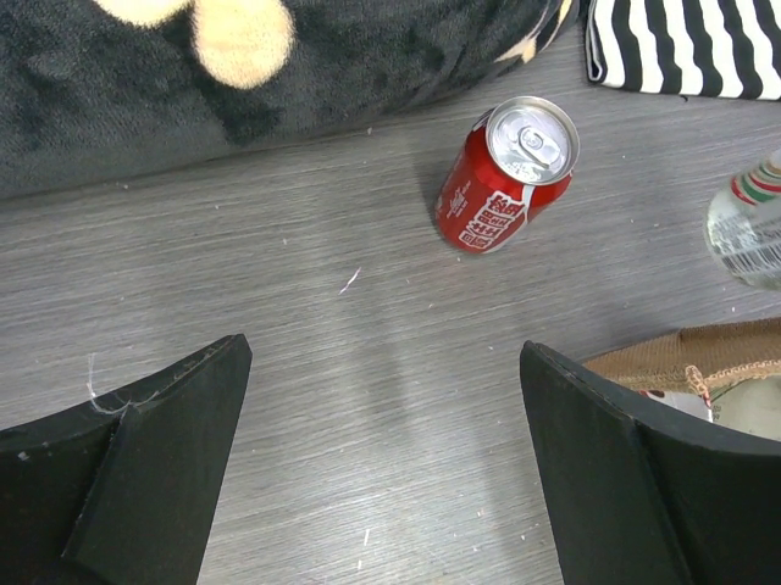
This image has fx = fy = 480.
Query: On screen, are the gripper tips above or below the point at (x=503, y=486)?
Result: above
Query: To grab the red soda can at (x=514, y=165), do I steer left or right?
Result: right
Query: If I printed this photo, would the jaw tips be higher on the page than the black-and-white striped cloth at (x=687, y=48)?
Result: no
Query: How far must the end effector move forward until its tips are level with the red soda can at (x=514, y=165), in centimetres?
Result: 13.5
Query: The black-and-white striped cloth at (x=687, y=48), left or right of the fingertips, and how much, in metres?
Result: right 0.266
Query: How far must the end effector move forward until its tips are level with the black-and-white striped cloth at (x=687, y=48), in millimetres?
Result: 357
